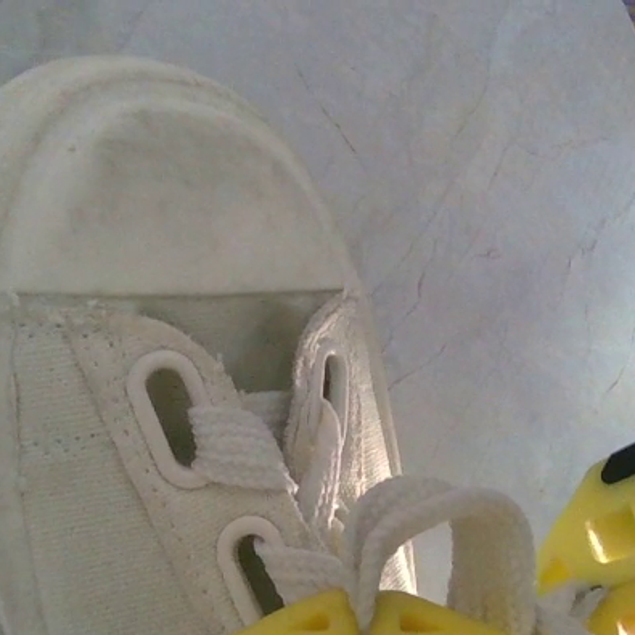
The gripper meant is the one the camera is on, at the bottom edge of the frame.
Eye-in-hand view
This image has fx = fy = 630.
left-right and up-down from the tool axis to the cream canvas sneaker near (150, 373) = Left 0.037 m, up 0.027 m.
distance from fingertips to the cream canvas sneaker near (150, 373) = 0.055 m.
